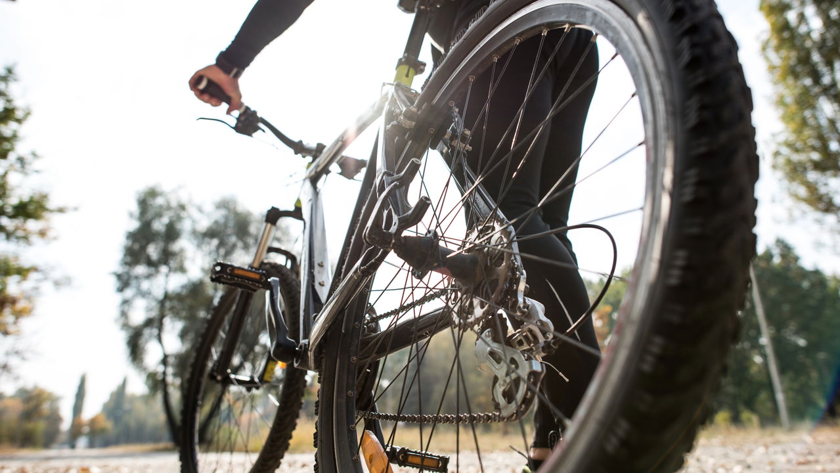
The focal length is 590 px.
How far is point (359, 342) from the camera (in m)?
0.94
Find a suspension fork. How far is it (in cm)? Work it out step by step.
Pixel: (247, 295)
Opposite edges: (217, 380), (279, 210)
Size in the image = sqrt((279 - 217)^2 + (380 - 210)^2) = 181 px
Real size ≈ 46.1 cm
Depth = focal length * real size / size in the image = 590 * 46.1 / 181 = 150.3 cm
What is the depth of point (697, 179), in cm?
43.7
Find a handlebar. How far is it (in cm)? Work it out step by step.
Pixel: (255, 121)
Opposite edges: (195, 86), (358, 173)
Size in the image = sqrt((358 - 195)^2 + (173 - 86)^2) = 185 px
Real size ≈ 43.2 cm
Depth = focal length * real size / size in the image = 590 * 43.2 / 185 = 137.8 cm
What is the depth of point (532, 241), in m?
0.75
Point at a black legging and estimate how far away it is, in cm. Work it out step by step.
Pixel: (534, 186)
Opposite edges: (530, 39), (548, 445)
Size in the image = sqrt((548 - 530)^2 + (445 - 39)^2) = 406 px
Real size ≈ 58.9 cm
Depth = focal length * real size / size in the image = 590 * 58.9 / 406 = 85.6 cm
